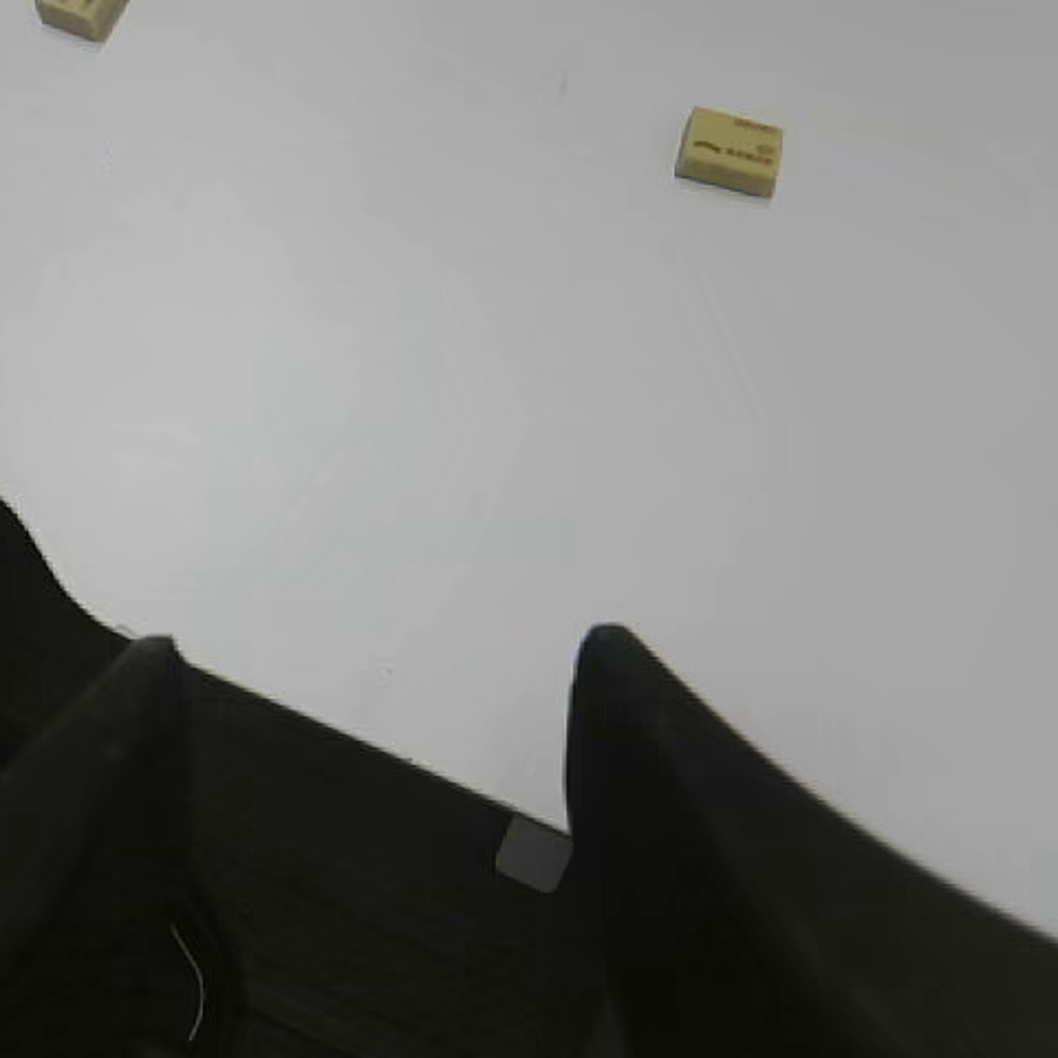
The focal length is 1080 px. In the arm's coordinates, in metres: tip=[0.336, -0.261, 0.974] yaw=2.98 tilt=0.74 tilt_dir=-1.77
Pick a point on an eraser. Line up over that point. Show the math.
Eraser: at (730, 153)
Spot straight below the gripper: (343, 822)
Error right in the image ≈ 0.124 m
Error up in the image ≈ 0.202 m
Image right, in the arm's axes = (cos(yaw), sin(yaw)) = (cos(2.98), sin(2.98)) = (-0.987, 0.161)
Image up, in the arm's axes = (-sin(yaw), cos(yaw)) = (-0.161, -0.987)
Move = error right × image right + error up × image up = 0.124 × (-0.987, 0.161) + 0.202 × (-0.161, -0.987) = (-0.155, -0.179) m
Goal = tip + move = (0.336, -0.261) + (-0.155, -0.179) = (0.181, -0.440) m
Length of the move = √((-0.155)² + (-0.179)²) = 0.237 m
Lined up to begin with (within 0.02 m)? 0.237 ≥ 0.02, so no
